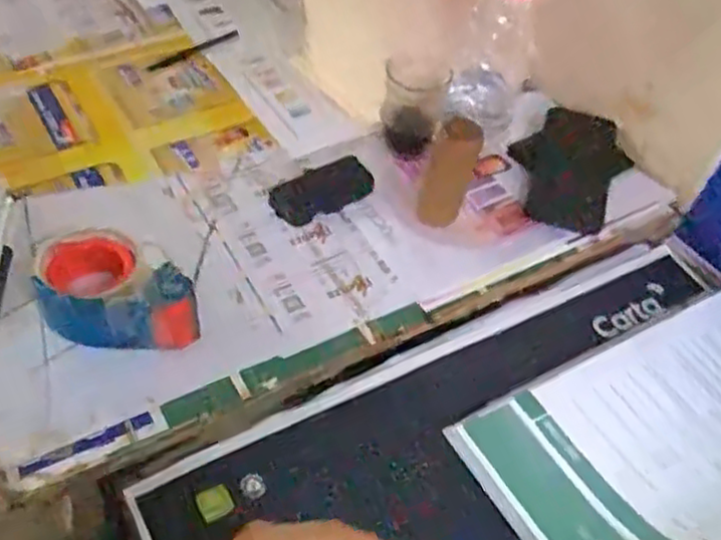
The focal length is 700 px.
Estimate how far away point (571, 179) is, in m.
0.776
